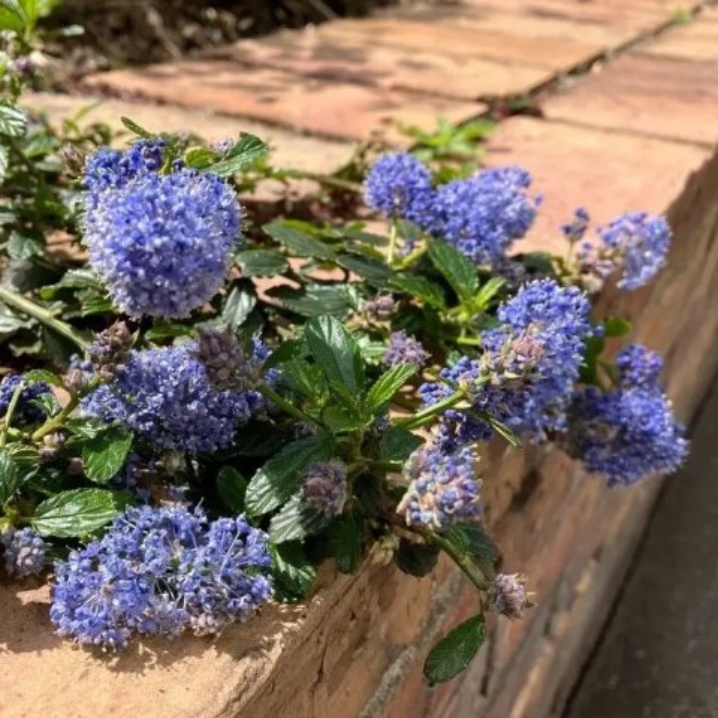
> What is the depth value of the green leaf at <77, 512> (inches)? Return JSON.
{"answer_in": 16.6}
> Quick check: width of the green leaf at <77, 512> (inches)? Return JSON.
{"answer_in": 0.5}
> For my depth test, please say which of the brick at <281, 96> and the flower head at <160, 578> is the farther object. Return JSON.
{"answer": "brick"}
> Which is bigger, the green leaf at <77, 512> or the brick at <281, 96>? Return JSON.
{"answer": "brick"}
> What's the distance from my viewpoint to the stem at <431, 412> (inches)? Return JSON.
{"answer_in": 17.7}
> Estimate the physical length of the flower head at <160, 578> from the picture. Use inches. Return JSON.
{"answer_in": 2.1}
